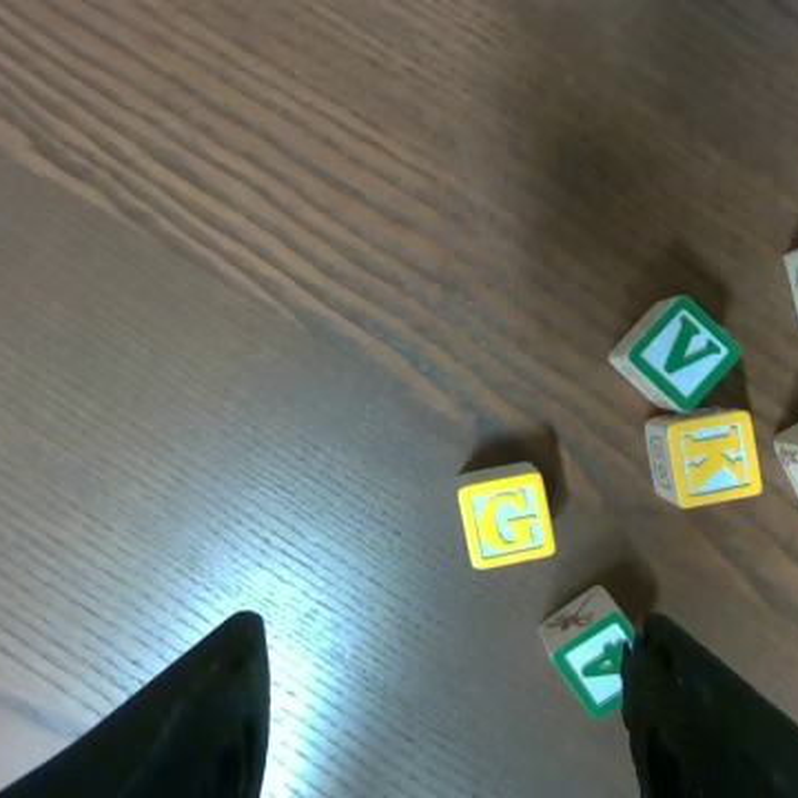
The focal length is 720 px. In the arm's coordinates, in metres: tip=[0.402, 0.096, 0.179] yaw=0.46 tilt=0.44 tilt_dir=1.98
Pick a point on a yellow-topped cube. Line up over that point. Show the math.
Yellow-topped cube: pixel (504, 499)
Going straight down, the gripper lands at: (426, 480)
Gap right in the picture ≈ 0.027 m
Gap up in the picture ≈ -0.003 m
Picture right, in the arm's axes = (cos(yaw), sin(yaw)) = (cos(0.46), sin(0.46)) = (0.896, 0.444)
Picture up, in the arm's axes = (-sin(yaw), cos(yaw)) = (-0.444, 0.896)
Move = gap right × picture right + gap up × picture up = 0.027 × (0.896, 0.444) + (-0.003) × (-0.444, 0.896) = (0.026, 0.009) m
Goal = tip + move = (0.402, 0.096) + (0.026, 0.009) = (0.428, 0.105) m
Length of the move = √(0.026² + 0.009²) = 0.028 m
Lined up to begin with (within 0.02 m)? 0.028 ≥ 0.02, so no
